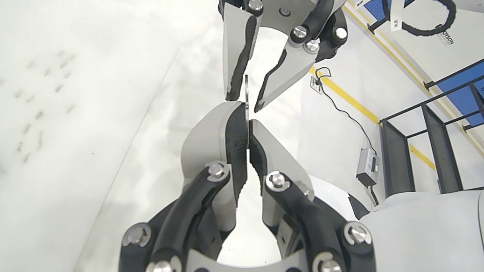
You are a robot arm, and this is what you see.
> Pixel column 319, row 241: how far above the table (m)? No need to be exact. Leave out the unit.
0.19
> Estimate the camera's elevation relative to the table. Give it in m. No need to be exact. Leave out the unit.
0.24
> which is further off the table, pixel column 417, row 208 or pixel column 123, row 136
pixel column 417, row 208
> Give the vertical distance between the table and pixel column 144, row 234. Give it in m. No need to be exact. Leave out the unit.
0.15
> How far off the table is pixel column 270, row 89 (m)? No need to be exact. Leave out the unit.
0.16
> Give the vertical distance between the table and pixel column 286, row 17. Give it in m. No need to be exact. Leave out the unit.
0.16
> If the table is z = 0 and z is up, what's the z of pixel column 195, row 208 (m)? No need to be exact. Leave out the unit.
0.16
